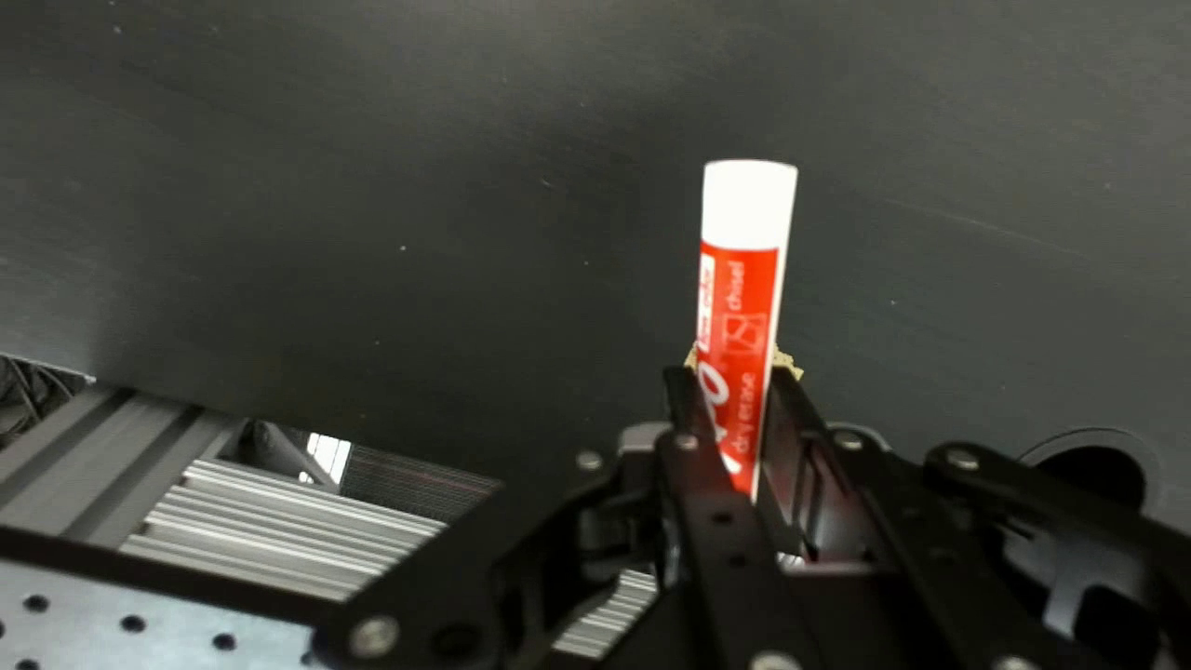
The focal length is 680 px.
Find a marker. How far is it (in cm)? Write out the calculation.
Location: (751, 280)
Opposite edges: (697, 322), (776, 332)
Size in the image = sqrt((776 - 697)^2 + (332 - 322)^2) = 80 px
Physical size: about 1.7 cm
Distance from the camera = focal length * physical size / size in the image = 680 * 1.7 / 80 = 14.4 cm
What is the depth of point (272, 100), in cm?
22.1
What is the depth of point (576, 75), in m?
0.231
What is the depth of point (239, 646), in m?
0.204
